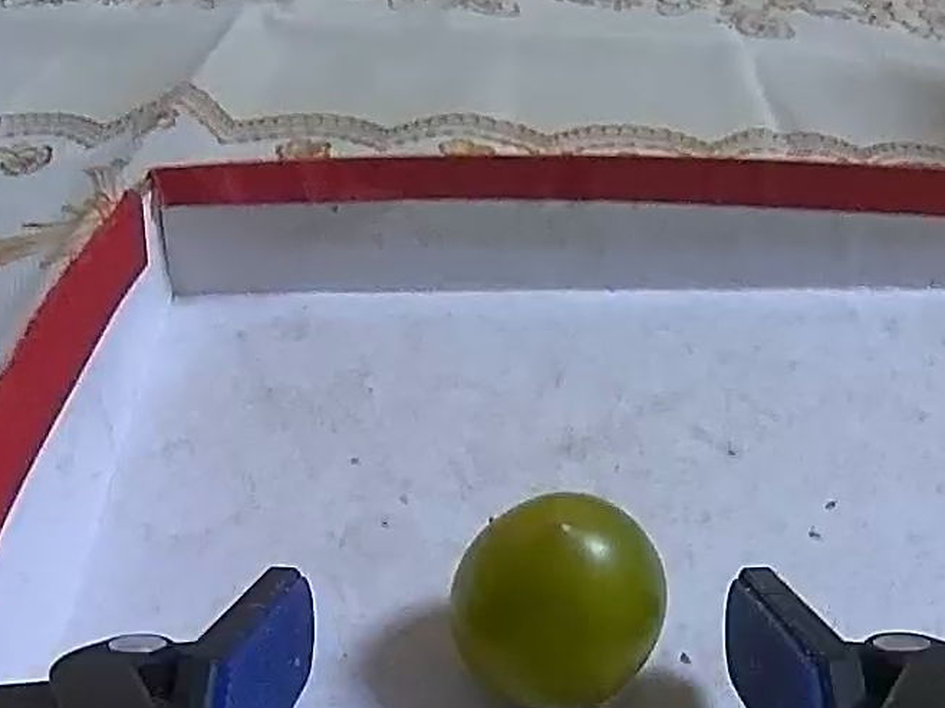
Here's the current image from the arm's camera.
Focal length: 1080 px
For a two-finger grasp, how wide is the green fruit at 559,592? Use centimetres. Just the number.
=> 3.4
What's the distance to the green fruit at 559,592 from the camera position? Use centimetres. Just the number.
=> 15.2
